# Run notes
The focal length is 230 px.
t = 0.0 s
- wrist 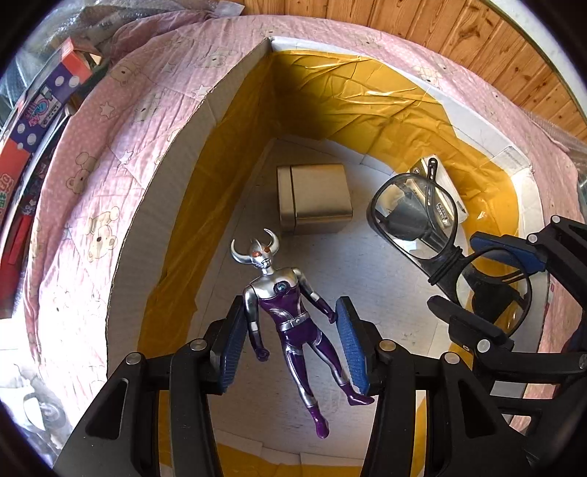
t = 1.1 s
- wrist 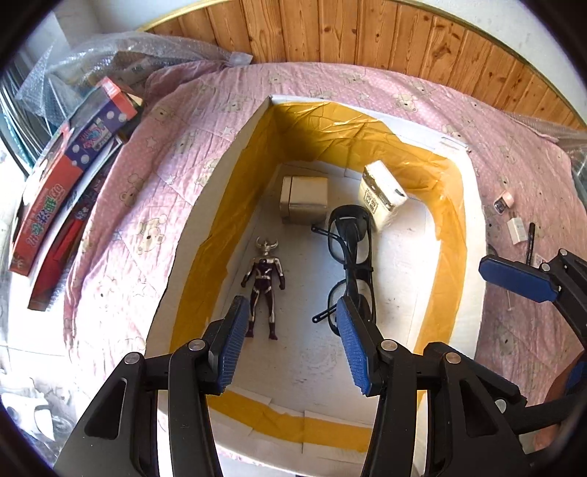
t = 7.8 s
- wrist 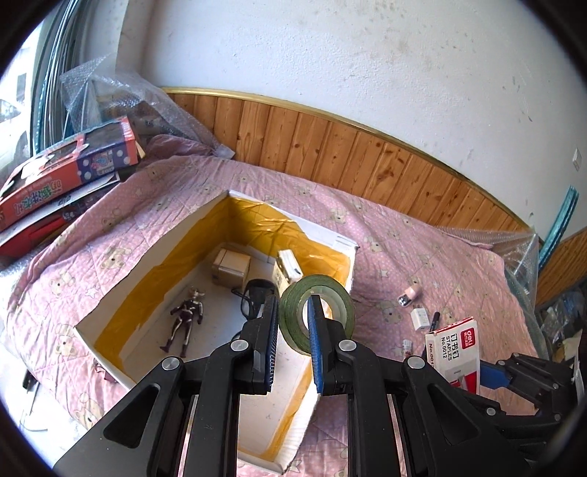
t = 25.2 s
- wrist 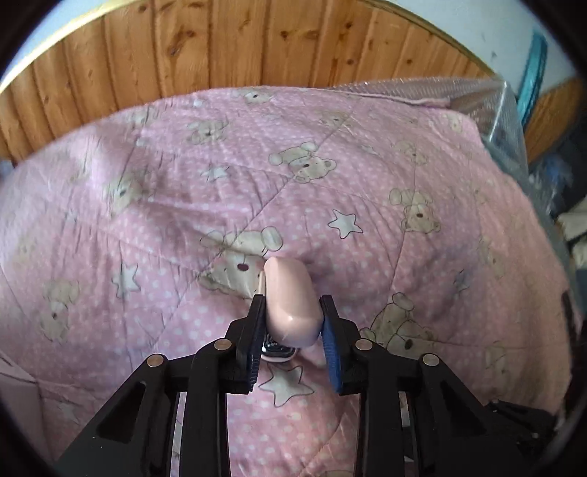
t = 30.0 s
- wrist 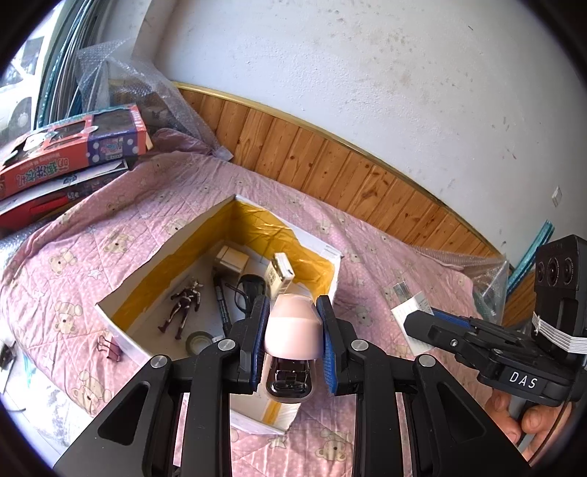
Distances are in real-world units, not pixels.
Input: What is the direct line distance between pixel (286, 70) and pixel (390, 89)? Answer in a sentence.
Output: My estimate is 331 millimeters.
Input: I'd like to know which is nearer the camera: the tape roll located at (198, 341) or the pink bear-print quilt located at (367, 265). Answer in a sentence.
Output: The tape roll is closest.
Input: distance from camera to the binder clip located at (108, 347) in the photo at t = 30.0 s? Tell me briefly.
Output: Depth: 213 millimeters.
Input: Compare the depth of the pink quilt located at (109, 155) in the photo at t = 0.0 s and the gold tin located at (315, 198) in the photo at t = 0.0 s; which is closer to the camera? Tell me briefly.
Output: The gold tin.
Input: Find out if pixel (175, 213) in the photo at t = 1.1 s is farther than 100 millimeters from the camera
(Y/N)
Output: Y
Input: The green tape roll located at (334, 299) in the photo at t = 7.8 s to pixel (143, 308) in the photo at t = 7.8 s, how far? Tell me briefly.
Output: Roughly 253 millimeters.
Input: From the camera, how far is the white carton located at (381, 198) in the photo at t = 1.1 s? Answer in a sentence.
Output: I'd estimate 216 millimeters.
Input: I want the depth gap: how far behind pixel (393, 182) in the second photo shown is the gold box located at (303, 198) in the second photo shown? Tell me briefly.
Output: Around 34 millimeters deeper.
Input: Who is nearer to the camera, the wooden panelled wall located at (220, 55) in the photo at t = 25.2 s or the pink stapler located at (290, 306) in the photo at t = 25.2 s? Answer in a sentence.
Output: Pretty sure it's the pink stapler.
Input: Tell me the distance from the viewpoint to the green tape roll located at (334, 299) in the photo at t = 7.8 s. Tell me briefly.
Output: Roughly 130 millimeters.
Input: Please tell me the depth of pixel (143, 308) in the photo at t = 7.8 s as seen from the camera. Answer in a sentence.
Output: That's 244 millimeters.
